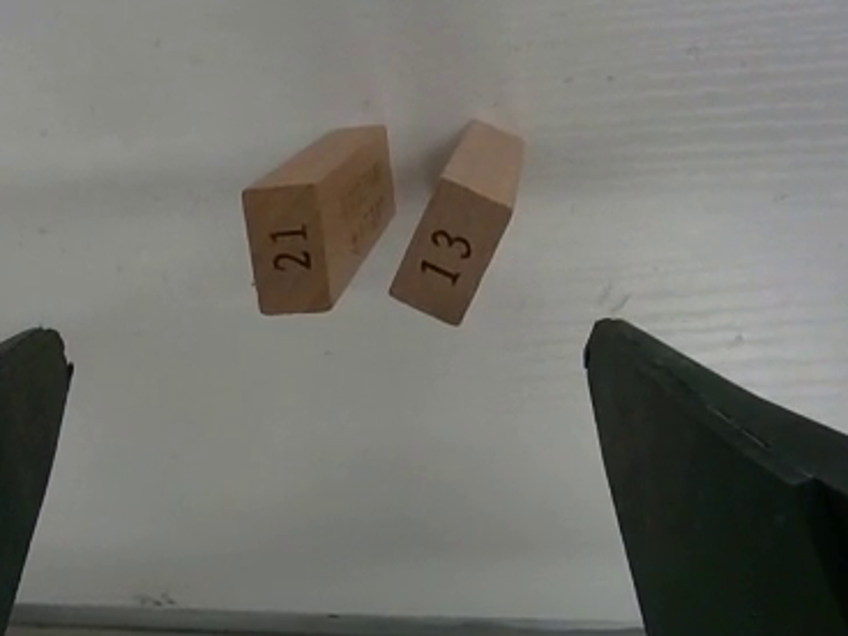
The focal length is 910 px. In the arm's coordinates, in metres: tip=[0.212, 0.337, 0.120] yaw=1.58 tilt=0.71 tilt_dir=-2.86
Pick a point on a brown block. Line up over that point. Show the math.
Brown block: pixel (319, 210)
Going straight down, the gripper lands at: (363, 297)
Offset right in the image ≈ -0.006 m
Offset up in the image ≈ 0.019 m
Image right, in the arm's axes = (cos(yaw), sin(yaw)) = (cos(1.58), sin(1.58)) = (-0.009, 1.000)
Image up, in the arm's axes = (-sin(yaw), cos(yaw)) = (-1.000, -0.009)
Move = offset right * image right + offset up * image up = -0.006 * (-0.009, 1.000) + 0.019 * (-1.000, -0.009) = (-0.019, -0.006) m
Goal = tip + move = (0.212, 0.337) + (-0.019, -0.006) = (0.193, 0.331) m
Distance to move = sqrt((-0.019)^2 + (-0.006)^2) = 0.01992 m
Lined up already (within 0.02 m)? 0.01992 < 0.02, so yes
